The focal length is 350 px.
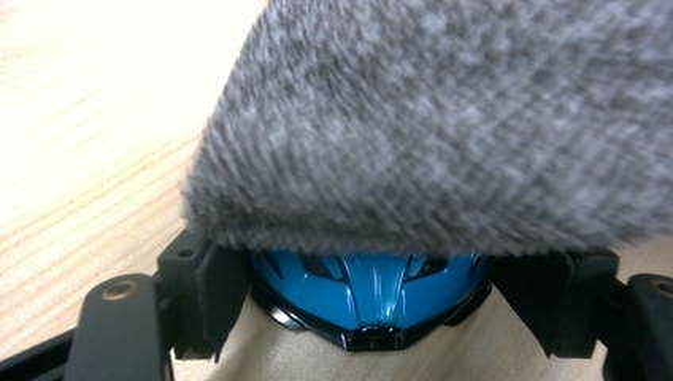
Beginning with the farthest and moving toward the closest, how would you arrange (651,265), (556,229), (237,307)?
1. (651,265)
2. (237,307)
3. (556,229)

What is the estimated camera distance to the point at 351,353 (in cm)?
9.2

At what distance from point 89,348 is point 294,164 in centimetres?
4.2

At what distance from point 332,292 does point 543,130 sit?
5.1cm

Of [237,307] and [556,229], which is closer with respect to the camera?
[556,229]

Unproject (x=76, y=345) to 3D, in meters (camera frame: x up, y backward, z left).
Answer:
(-0.022, -0.048, 0.037)

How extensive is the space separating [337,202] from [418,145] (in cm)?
1.8

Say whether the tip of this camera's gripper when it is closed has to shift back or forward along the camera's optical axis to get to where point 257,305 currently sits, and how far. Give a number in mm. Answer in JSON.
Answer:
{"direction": "back", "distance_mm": 19}

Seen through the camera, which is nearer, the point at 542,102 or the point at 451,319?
the point at 542,102

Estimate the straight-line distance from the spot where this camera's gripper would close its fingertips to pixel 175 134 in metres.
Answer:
0.08

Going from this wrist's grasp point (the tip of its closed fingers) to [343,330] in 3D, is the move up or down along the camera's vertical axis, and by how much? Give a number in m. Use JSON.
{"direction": "down", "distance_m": 0.023}

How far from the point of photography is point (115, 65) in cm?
14.9

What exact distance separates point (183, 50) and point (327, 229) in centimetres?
13.3

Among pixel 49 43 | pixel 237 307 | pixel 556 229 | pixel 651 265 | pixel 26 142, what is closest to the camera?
pixel 556 229

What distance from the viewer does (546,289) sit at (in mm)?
67

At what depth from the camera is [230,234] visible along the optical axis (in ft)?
0.22

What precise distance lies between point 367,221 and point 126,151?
0.347 feet

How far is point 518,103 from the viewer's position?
0.06 m

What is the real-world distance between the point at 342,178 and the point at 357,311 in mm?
30

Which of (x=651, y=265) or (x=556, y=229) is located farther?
(x=651, y=265)

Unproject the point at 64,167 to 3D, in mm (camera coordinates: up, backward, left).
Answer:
(8, -122, 97)

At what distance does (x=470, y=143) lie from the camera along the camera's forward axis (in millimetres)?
60

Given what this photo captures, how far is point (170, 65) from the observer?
0.488 feet

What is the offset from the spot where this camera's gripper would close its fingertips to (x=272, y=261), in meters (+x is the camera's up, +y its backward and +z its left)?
(-0.008, 0.036, 0.024)

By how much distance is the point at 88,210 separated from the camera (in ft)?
0.37

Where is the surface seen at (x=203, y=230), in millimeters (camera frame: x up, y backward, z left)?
(-8, -67, 26)

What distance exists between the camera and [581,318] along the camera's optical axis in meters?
0.06
